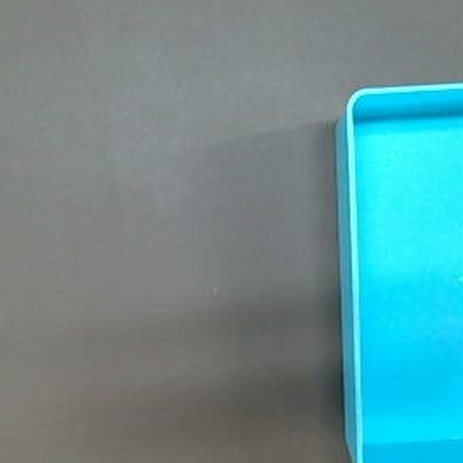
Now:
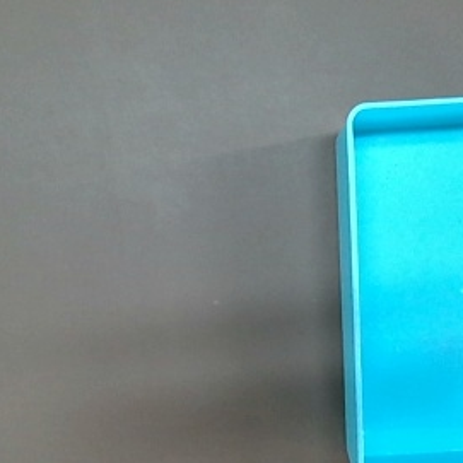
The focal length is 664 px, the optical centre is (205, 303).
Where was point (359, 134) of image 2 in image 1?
[359, 121]
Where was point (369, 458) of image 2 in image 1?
[368, 446]
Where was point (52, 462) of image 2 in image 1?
[50, 449]
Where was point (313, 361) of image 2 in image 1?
[312, 349]
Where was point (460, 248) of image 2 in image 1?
[460, 236]
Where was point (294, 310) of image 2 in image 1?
[293, 298]
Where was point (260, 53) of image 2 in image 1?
[260, 40]
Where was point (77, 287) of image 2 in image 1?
[76, 275]
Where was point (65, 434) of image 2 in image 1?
[64, 422]
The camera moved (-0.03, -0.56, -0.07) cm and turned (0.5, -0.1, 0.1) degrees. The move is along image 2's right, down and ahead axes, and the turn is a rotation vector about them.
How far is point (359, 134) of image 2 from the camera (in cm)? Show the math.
In image 1: (359, 121)
Lens distortion: small
Corrected for the turn = (359, 121) rotated by (-0.5, 0.1, -0.1) degrees = (360, 127)
Parallax in y = 127 - 134 = -7 px, too small to triangulate
Depth by eye ≈ 55.7 cm
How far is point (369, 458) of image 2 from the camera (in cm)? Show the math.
In image 1: (368, 446)
Lens distortion: small
Corrected for the turn = (368, 446) rotated by (-0.5, 0.1, -0.1) degrees = (370, 452)
Parallax in y = 452 - 458 = -6 px, too small to triangulate
Depth by eye ≈ 60.1 cm
